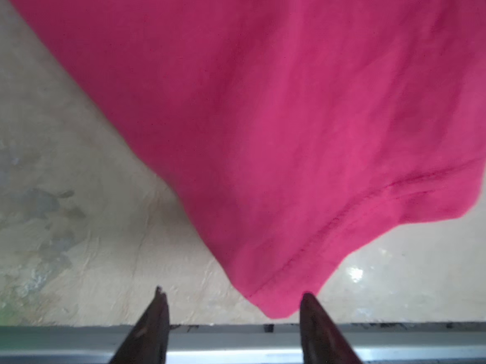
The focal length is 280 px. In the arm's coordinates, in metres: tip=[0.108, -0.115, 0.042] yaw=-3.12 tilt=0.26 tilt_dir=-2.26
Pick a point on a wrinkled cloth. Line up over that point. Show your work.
Wrinkled cloth: pixel (286, 48)
Going straight down, the gripper lands at: (220, 249)
Error right in the image: about 0.026 m
Error up in the image: about 0.080 m
Image right, in the arm's axes = (cos(yaw), sin(yaw)) = (cos(-3.12), sin(-3.12)) = (-1.000, -0.022)
Image up, in the arm's axes = (-sin(yaw), cos(yaw)) = (0.022, -1.000)
Move = error right * image right + error up * image up = 0.026 * (-1.000, -0.022) + 0.080 * (0.022, -1.000) = (-0.024, -0.081) m
New position = tip + move = (0.108, -0.115) + (-0.024, -0.081) = (0.084, -0.196) m
Distance to move = sqrt((-0.024)^2 + (-0.081)^2) = 0.084 m
Lined up before the move (within 0.02 m)? 0.084 >= 0.02, so no
